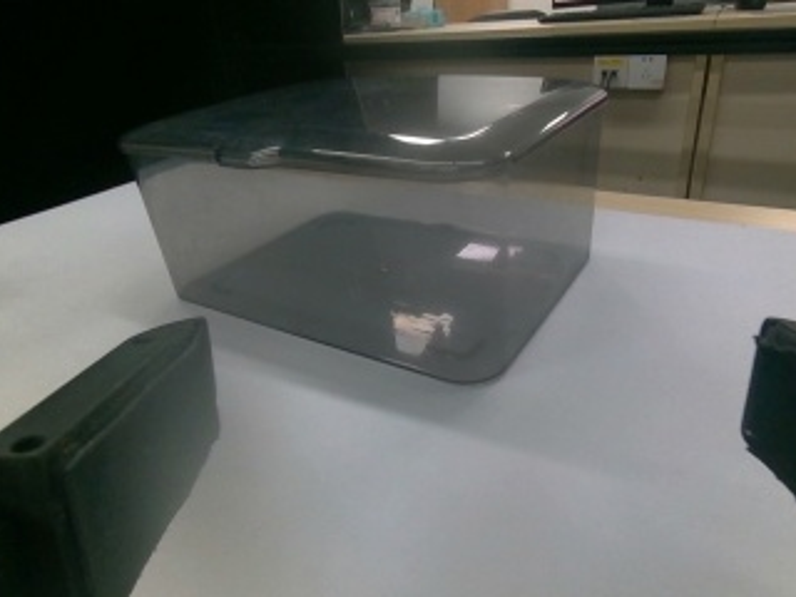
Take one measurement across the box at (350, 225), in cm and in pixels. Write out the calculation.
True size ≈ 25.2 cm
Edges: (153, 221), (591, 232)
Size in the image = √((591 - 153)² + (232 - 221)²) = 438 px
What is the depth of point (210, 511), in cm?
19.5
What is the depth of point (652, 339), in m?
0.26
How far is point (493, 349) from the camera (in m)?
0.24
